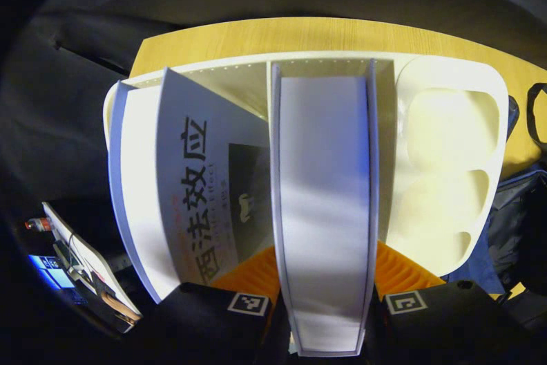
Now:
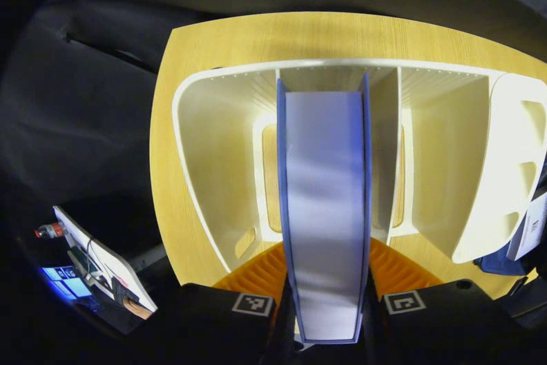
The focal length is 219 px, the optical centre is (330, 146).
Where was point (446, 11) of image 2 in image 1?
[395, 6]
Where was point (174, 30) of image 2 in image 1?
[147, 39]
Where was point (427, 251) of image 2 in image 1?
hidden
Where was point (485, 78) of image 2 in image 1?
[382, 59]
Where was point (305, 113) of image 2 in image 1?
moved
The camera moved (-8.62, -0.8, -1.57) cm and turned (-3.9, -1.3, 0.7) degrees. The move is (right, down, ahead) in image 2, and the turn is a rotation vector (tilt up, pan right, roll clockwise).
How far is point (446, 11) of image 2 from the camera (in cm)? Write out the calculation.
In image 1: (395, 6)
Lens distortion: too large to triangulate
Depth ≈ 24.8 cm
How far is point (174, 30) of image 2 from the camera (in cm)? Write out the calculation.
In image 1: (147, 39)
Lens distortion: too large to triangulate
Depth ≈ 28.8 cm
